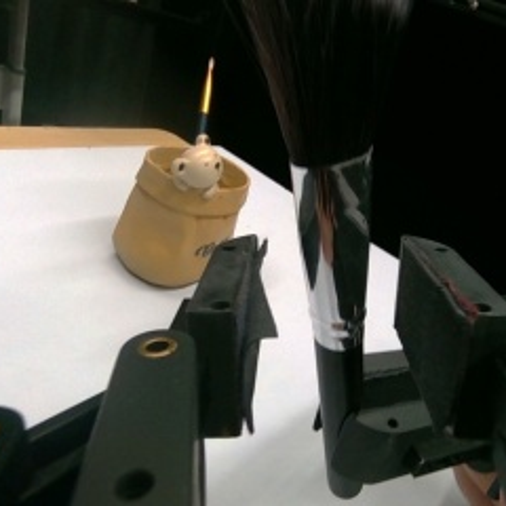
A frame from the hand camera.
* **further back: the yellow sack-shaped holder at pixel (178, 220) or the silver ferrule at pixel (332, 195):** yellow sack-shaped holder
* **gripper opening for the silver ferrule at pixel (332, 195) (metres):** 0.013
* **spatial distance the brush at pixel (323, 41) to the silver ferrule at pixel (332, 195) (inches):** 1.0
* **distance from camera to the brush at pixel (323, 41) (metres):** 0.068
